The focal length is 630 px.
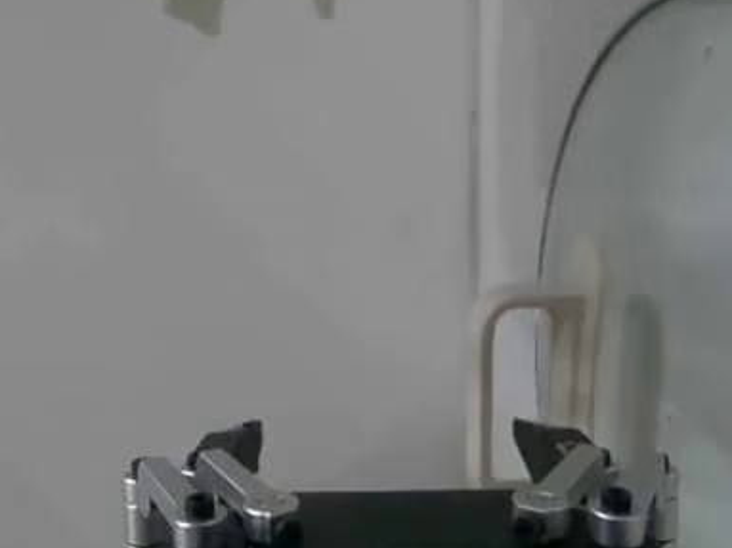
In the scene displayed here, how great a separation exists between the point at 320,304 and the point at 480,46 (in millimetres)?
297

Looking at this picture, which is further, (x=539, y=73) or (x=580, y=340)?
(x=539, y=73)

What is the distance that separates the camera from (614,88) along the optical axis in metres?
0.30

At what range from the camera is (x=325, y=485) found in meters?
0.70

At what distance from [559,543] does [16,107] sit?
2.128ft

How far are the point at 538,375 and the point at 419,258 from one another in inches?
9.04

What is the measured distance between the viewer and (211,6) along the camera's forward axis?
274 millimetres

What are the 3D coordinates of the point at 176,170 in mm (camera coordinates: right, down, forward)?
(-190, -103, 631)

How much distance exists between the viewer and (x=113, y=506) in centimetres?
69.9

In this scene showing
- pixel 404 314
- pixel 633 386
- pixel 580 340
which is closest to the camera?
pixel 633 386

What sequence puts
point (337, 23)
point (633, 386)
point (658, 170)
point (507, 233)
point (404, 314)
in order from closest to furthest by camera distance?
point (658, 170) → point (633, 386) → point (507, 233) → point (337, 23) → point (404, 314)

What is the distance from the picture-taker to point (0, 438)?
2.234 ft

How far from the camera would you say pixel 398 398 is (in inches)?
26.75

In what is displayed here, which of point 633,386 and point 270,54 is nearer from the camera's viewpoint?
point 633,386

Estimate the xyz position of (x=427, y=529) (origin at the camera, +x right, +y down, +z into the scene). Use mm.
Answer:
(15, 64, 157)

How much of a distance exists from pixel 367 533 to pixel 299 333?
514mm

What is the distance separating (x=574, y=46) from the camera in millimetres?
356

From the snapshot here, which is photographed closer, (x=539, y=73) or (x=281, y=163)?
(x=539, y=73)

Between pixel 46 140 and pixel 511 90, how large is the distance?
1.476ft

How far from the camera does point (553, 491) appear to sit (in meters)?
0.16

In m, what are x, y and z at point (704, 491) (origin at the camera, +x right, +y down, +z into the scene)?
(0.129, 0.083, 0.241)

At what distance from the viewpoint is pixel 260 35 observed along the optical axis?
608 millimetres
